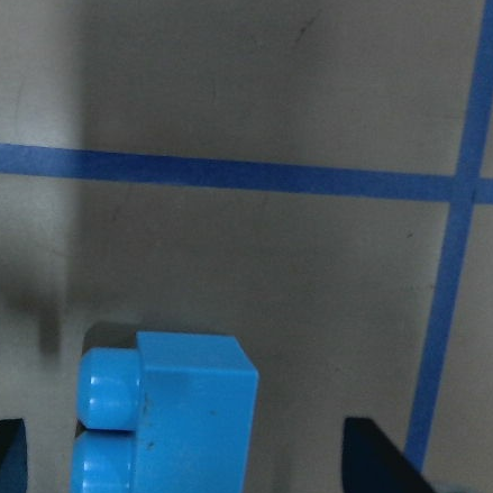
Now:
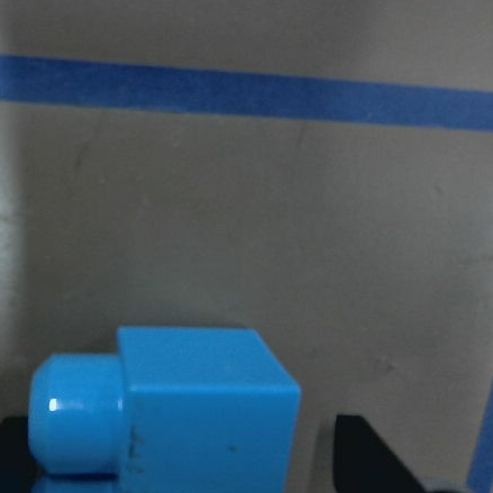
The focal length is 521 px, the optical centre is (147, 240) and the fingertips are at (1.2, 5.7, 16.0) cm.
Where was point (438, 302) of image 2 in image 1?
[370, 320]
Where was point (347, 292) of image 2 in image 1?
[302, 311]
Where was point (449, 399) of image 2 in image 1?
[382, 393]
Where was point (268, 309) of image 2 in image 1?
[245, 322]
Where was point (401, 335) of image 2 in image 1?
[343, 344]
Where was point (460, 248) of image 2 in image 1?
[384, 281]
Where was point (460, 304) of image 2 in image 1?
[387, 323]
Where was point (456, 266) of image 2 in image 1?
[382, 294]
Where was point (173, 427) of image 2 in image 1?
[172, 395]
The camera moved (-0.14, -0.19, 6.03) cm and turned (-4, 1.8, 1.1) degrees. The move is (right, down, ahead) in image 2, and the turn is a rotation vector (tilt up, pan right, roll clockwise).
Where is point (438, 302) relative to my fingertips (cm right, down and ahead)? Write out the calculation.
Same point in image 1: (370, 320)
Lens distortion: small
Corrected for the turn = (370, 320) rotated by (4, -1.8, -1.1) degrees = (350, 278)
Disparity in x = 350 - 438 = -88 px
Pixels from centre = 350 - 147 = 203 px
Depth = (focal length * move right - pixels from centre * move ahead) / disparity = (521 * (-0.14) - 203 * 6.03) / (-88) = (-72.94 - 1224.09) / (-88) = -1297.03 / (-88) = 14.7 cm
Right of the camera = (x - centre x) * depth / focal length = (438 - 147) * 14.7 / 521 = 8.2 cm
Down from the camera = (y - centre y) * depth / focal length = (302 - 240) * 14.7 / 521 = 1.7 cm
From the fingertips = (right, down, depth) - fingertips = (8.2, 1.7, 14.7) - (1.2, 5.7, 16.0) = (7.0, -4.0, -1.3) cm
Would the fingertips close on that exact spot? no
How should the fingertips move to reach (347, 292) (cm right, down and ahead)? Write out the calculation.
Same point in image 1: (302, 311)
Lens distortion: small
Corrected for the turn = (302, 311) rotated by (4, -1.8, -1.1) degrees = (284, 271)
Disparity in x = 284 - 347 = -63 px
Pixels from centre = 284 - 147 = 137 px
Depth = (focal length * move right - pixels from centre * move ahead) / disparity = (521 * (-0.14) - 137 * 6.03) / (-63) = (-72.94 - 826.11) / (-63) = -899.05 / (-63) = 14.3 cm
Right of the camera = (x - centre x) * depth / focal length = (347 - 147) * 14.3 / 521 = 5.5 cm
Down from the camera = (y - centre y) * depth / focal length = (292 - 240) * 14.3 / 521 = 1.4 cm
From the fingertips = (right, down, depth) - fingertips = (5.5, 1.4, 14.3) - (1.2, 5.7, 16.0) = (4.3, -4.3, -1.7) cm
Would the fingertips close on that exact spot? no
